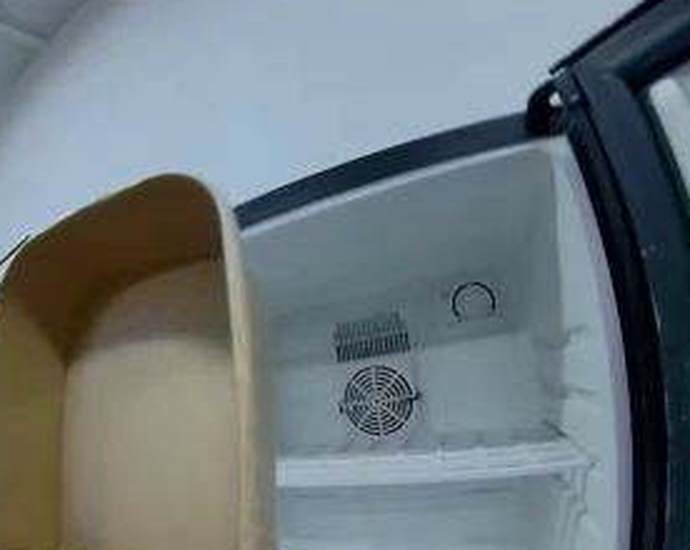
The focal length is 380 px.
Measured from the camera, the small round fan at (376, 401) is 0.420 metres away.
Measured from the camera, the spot at (286, 516) is 0.421 metres away.
Measured from the camera, the spot at (508, 368) is 0.388 metres away.
